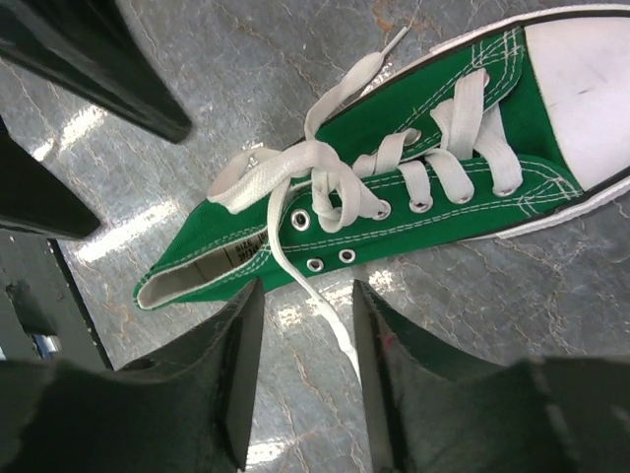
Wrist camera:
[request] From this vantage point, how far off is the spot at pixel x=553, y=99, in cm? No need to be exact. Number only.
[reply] 15
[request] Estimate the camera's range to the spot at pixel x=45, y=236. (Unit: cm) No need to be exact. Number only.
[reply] 13
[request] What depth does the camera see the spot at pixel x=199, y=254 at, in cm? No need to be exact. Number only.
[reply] 20
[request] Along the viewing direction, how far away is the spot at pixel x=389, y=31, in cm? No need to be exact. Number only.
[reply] 20
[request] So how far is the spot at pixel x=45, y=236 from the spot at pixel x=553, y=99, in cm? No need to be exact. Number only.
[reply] 19
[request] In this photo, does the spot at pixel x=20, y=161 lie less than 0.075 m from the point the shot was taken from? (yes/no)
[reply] No.
